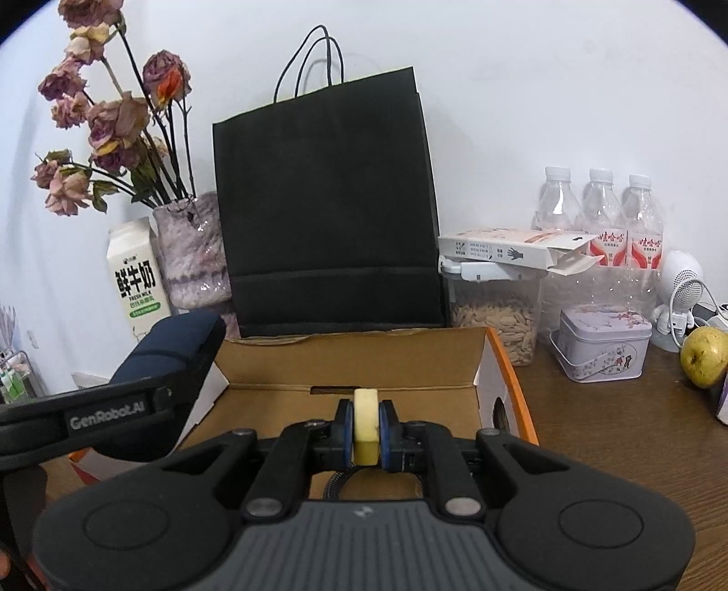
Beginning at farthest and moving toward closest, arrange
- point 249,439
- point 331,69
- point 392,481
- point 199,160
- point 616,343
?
point 199,160 > point 331,69 > point 616,343 > point 392,481 > point 249,439

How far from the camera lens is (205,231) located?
15.31 inches

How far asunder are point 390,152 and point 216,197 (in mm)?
232

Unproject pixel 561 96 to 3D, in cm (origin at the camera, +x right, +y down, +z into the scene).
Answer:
(25.4, -30.1, 30.6)

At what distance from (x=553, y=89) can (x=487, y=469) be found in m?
0.466

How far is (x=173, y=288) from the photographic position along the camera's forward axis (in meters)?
0.417

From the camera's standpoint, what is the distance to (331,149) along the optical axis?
310mm

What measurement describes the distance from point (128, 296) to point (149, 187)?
157 millimetres

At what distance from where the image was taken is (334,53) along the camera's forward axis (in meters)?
0.352

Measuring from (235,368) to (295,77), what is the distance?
411 mm

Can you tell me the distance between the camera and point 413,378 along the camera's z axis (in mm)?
350

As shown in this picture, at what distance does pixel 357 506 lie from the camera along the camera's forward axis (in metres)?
0.056

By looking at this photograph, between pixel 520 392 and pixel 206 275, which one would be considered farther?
pixel 206 275

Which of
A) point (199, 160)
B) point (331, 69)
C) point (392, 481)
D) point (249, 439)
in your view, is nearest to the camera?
point (249, 439)

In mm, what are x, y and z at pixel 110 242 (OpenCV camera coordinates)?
(-372, -124, 379)

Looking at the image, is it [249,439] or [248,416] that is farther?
[248,416]

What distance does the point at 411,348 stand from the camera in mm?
336

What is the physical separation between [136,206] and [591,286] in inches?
30.96

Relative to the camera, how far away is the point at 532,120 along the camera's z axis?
1.095 ft

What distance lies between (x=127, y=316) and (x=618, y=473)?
0.601 metres

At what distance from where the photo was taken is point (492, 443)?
0.264ft

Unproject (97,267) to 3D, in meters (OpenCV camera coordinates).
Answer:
(-0.660, -0.147, 0.630)

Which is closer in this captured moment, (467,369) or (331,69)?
(467,369)
